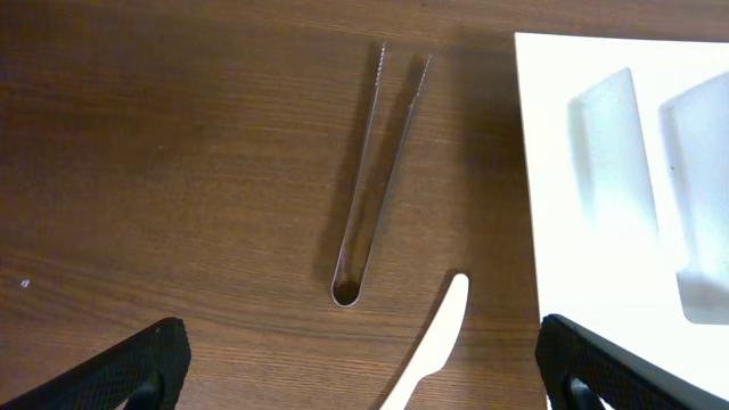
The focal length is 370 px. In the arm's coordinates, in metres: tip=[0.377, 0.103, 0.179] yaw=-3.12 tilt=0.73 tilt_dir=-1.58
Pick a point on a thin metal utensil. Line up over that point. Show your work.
Thin metal utensil: at (345, 284)
Where the gripper would land: (358, 319)
Error right in the image ~ -0.010 m
Error up in the image ~ 0.025 m
Image right, in the arm's axes = (cos(yaw), sin(yaw)) = (cos(-3.12), sin(-3.12)) = (-1.000, -0.022)
Image up, in the arm's axes = (-sin(yaw), cos(yaw)) = (0.022, -1.000)
Move = error right * image right + error up * image up = -0.010 * (-1.000, -0.022) + 0.025 * (0.022, -1.000) = (0.011, -0.025) m
New position = tip + move = (0.377, 0.103) + (0.011, -0.025) = (0.388, 0.078) m
Distance to move = sqrt(0.011**2 + (-0.025)**2) = 0.027 m
Lined up before moving (within 0.02 m)? 0.027 >= 0.02, so no
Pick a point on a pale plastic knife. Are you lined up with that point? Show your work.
Pale plastic knife: at (431, 354)
Where the gripper would land: (358, 319)
Error right in the image ~ 0.053 m
Error up in the image ~ -0.025 m
Image right, in the arm's axes = (cos(yaw), sin(yaw)) = (cos(-3.12), sin(-3.12)) = (-1.000, -0.022)
Image up, in the arm's axes = (-sin(yaw), cos(yaw)) = (0.022, -1.000)
Move = error right * image right + error up * image up = 0.053 * (-1.000, -0.022) + (-0.025) * (0.022, -1.000) = (-0.054, 0.024) m
New position = tip + move = (0.377, 0.103) + (-0.054, 0.024) = (0.323, 0.127) m
Distance to move = sqrt((-0.054)**2 + 0.024**2) = 0.059 m
Lined up (within 0.02 m)? 0.059 >= 0.02, so no
